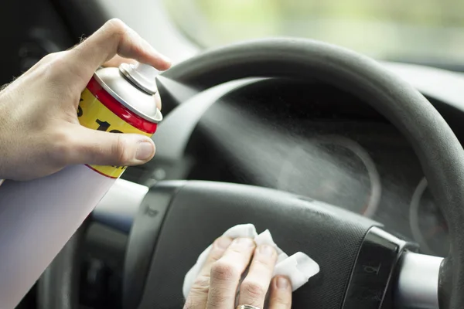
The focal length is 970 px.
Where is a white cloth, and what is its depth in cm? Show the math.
Position in the image: (283, 264)
Edges: (199, 256), (317, 264)
Apparent size = sqrt((317 - 199)^2 + (264 - 256)^2) = 118 px
Actual size: about 10.3 cm
Distance = focal length * actual size / apparent size = 970 * 10.3 / 118 = 84.7 cm
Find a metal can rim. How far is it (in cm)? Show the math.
Position in the image: (127, 104)
Edges: (93, 77), (158, 122)
Apparent size = sqrt((158 - 93)^2 + (122 - 77)^2) = 79 px
Actual size: about 6.4 cm
Distance = focal length * actual size / apparent size = 970 * 6.4 / 79 = 78.6 cm
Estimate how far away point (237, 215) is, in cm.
91.5
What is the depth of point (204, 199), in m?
0.948
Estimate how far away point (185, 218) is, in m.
0.942
